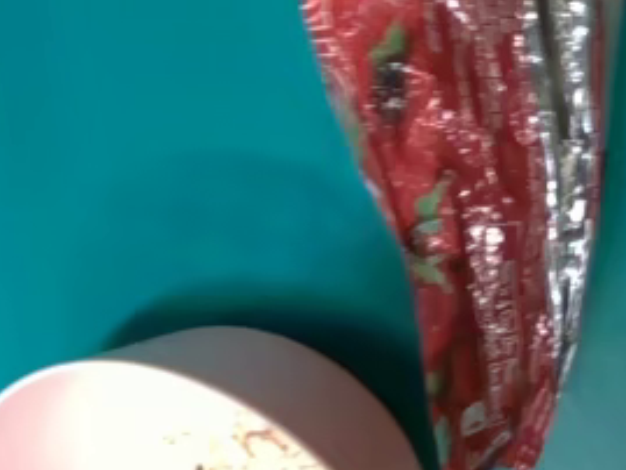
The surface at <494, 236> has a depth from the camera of 12.6 centimeters.
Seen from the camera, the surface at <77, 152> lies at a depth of 21.1 centimeters.
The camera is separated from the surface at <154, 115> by 19.7 centimeters.
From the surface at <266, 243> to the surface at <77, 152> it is 5.7 centimeters.
